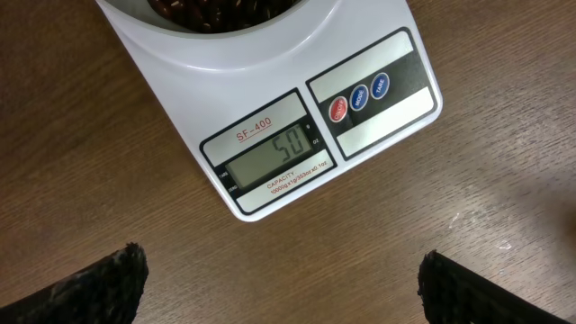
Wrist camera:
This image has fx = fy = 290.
How far off is the scale at column 269, row 135 from the surface at column 236, row 85? I need it in centimeters. Format: JSON
=> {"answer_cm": 3.5}
camera to the scale at column 269, row 135 distance pls
I need it in centimeters. Format: JSON
=> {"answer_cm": 17.7}
i need the depth for the surface at column 400, row 45
I need it in centimeters. Format: JSON
=> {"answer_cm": 17.2}
Report the depth value at the surface at column 119, row 142. I need it in centimeters. Format: JSON
=> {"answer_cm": 19.3}
